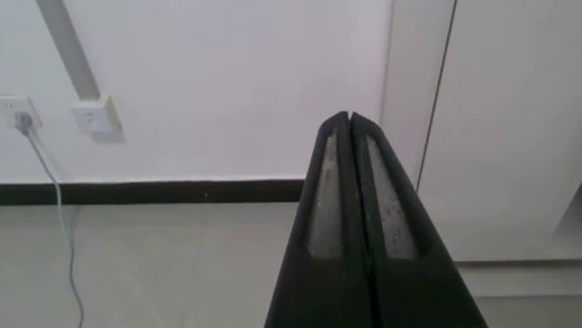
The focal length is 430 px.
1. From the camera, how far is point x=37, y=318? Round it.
Maybe 0.74m.
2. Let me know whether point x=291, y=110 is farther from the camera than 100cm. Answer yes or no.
No.
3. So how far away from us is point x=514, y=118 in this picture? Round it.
0.46m, roughly.
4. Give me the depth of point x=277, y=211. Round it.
Roughly 0.86m.
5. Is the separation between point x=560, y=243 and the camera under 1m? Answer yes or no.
Yes.
